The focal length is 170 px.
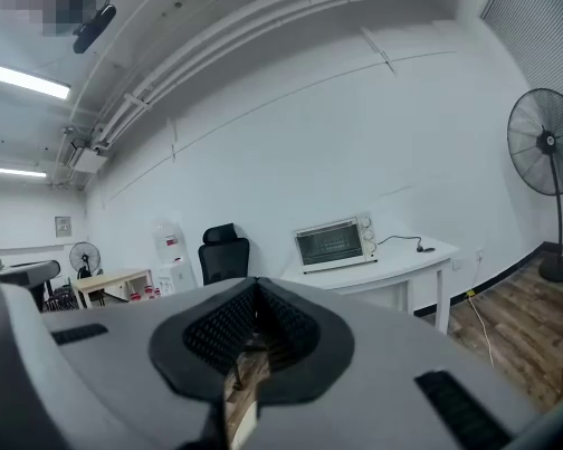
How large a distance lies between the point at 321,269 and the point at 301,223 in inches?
20.53

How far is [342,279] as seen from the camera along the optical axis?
0.767 meters

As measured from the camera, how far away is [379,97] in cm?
104.5

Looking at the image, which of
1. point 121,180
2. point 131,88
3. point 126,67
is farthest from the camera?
point 121,180

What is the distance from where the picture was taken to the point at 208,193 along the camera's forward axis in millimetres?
1577

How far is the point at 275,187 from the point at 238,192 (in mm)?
358

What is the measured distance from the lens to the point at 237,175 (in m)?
1.463

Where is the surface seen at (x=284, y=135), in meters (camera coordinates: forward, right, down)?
(1.299, 0.037, -0.751)

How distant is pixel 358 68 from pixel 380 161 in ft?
2.826

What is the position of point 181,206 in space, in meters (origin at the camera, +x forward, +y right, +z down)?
(1.704, -1.132, -0.191)

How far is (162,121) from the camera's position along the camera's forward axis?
1705 millimetres

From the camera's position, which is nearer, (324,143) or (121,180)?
(324,143)

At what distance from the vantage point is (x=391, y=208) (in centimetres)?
115.9

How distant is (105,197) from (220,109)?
3274 mm

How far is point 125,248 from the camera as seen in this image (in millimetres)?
2209

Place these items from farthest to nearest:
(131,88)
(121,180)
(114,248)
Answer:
(114,248)
(121,180)
(131,88)

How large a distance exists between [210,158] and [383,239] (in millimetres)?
1719

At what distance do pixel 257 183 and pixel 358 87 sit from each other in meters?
1.204

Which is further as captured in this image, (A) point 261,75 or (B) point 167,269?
(B) point 167,269

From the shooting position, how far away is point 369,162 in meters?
1.157

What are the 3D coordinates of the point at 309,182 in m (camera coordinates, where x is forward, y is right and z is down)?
(1.296, 0.229, -0.329)

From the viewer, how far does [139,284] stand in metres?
2.045

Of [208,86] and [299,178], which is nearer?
[299,178]
